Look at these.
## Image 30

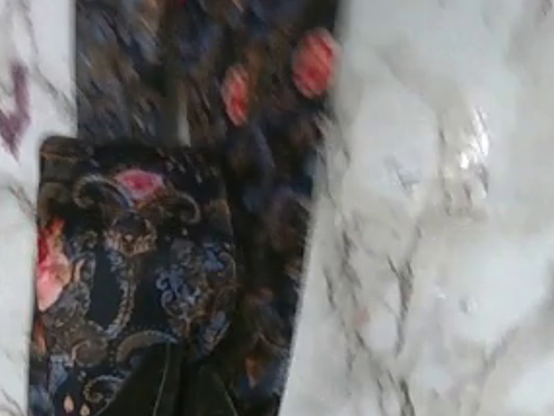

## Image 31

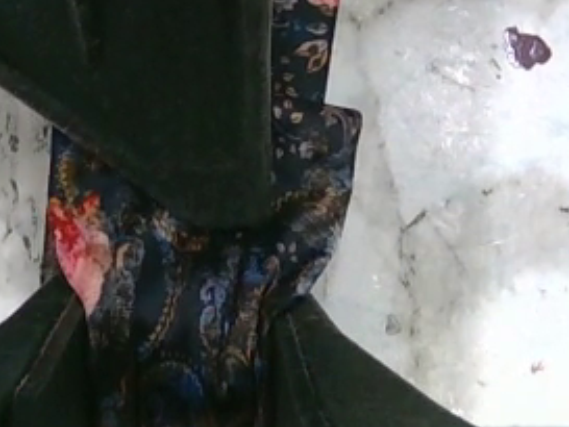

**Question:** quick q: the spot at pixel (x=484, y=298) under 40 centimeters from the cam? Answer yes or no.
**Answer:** Yes

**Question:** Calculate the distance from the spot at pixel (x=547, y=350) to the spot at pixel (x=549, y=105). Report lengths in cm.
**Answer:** 4.8

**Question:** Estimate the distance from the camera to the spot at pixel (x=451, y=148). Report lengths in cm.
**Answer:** 16.3

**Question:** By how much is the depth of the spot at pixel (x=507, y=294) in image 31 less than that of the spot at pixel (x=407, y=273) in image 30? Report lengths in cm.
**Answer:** 8.3

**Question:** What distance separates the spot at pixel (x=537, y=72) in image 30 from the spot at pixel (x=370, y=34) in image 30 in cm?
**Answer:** 4.9

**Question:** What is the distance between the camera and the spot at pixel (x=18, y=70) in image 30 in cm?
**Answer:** 22.7

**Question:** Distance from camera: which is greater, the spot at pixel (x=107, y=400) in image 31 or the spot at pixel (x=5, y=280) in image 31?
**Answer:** spot at pixel (x=5, y=280) in image 31

